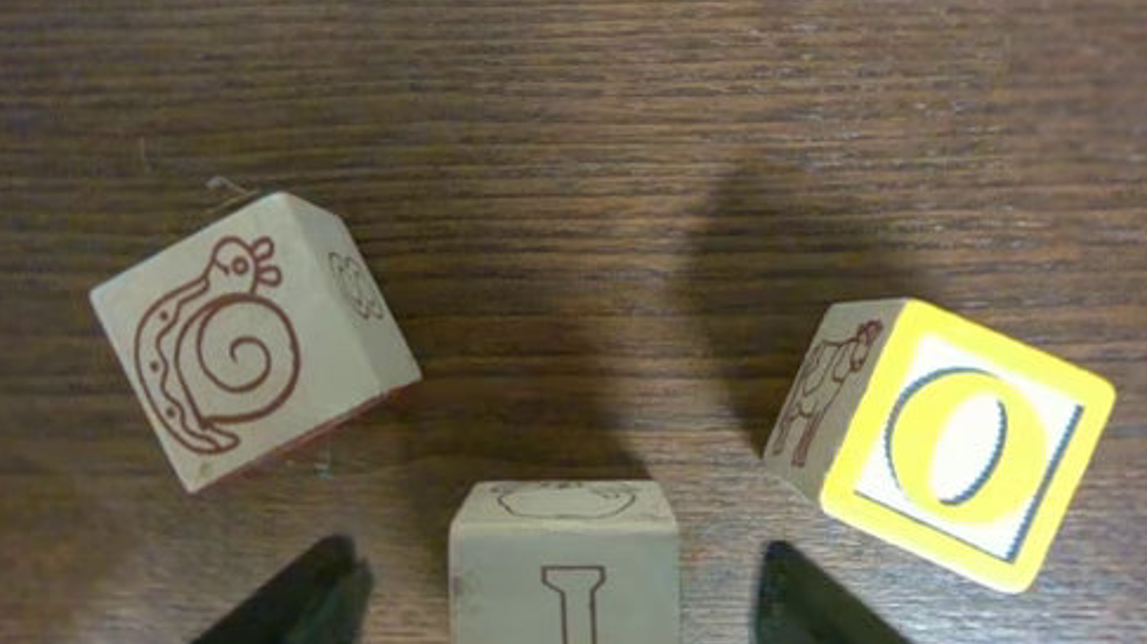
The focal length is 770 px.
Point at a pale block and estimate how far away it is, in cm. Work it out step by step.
Position in the image: (253, 331)
Opposite edges: (202, 232), (306, 438)
Size in the image = √((306 - 202)² + (438 - 232)²) = 231 px
Actual size ≈ 3.1 cm
Depth = focal length × actual size / size in the image = 770 × 3.1 / 231 = 10.3 cm
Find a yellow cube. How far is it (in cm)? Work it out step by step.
Position in the image: (940, 428)
Opposite edges: (889, 539), (983, 328)
Size in the image = √((983 - 889)² + (539 - 328)²) = 231 px
Actual size ≈ 3.0 cm
Depth = focal length × actual size / size in the image = 770 × 3.0 / 231 = 10.0 cm
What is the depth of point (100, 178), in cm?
13.5
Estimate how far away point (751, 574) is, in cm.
12.9
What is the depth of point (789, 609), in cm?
8.1
